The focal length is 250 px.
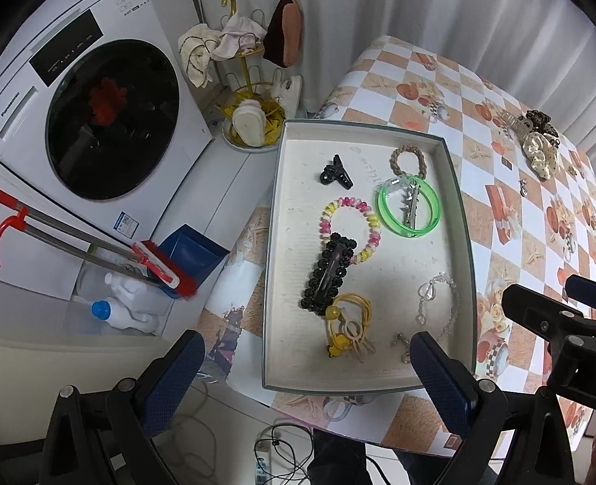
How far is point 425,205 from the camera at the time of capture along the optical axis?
0.27 meters

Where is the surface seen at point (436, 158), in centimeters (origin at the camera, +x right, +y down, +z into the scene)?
(18.8, -11.9, 28.9)

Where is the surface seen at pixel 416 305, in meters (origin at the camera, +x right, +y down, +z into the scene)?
(0.125, 0.065, 0.233)

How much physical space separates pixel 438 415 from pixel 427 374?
0.660ft

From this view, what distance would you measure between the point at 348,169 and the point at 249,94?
842 millimetres

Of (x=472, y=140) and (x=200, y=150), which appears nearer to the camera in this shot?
(x=472, y=140)

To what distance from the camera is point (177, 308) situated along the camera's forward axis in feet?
2.66

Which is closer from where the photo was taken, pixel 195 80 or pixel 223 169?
pixel 195 80

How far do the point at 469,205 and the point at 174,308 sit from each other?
0.92 metres

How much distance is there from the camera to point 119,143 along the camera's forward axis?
0.56 m

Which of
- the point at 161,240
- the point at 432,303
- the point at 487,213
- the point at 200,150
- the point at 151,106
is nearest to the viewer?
the point at 432,303

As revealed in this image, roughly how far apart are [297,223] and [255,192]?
717 mm

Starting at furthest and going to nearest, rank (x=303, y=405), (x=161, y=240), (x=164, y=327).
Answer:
(x=161, y=240) → (x=164, y=327) → (x=303, y=405)

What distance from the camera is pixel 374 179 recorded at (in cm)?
28.1

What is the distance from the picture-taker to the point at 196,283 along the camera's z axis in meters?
0.82

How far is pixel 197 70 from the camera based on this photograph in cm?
62.5

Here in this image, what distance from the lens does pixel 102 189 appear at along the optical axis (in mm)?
561

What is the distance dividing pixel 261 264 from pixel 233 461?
85.8 centimetres

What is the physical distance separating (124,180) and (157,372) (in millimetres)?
798

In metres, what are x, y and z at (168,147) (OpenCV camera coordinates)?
(-0.473, -0.354, 0.777)

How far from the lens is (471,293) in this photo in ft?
0.68

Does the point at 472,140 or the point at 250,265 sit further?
the point at 472,140

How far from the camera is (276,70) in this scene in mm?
878
